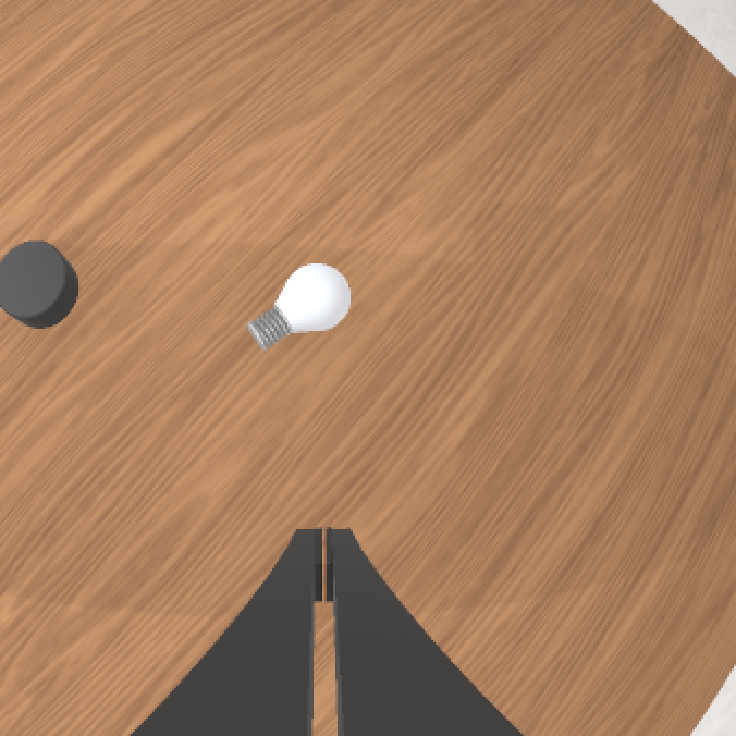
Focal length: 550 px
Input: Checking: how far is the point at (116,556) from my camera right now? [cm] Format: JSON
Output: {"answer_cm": 25.1}
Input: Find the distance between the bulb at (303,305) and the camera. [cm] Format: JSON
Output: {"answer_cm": 26.1}
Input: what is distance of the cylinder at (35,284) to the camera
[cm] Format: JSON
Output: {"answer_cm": 24.3}
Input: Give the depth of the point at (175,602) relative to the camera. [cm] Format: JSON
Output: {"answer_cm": 25.3}
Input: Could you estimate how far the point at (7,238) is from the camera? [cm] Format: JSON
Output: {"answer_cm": 26.5}
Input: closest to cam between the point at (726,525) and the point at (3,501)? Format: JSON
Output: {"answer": "point at (3,501)"}
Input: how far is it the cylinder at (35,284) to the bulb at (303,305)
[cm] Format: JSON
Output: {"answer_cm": 14.1}
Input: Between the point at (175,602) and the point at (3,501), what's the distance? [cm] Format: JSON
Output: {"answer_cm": 10.8}
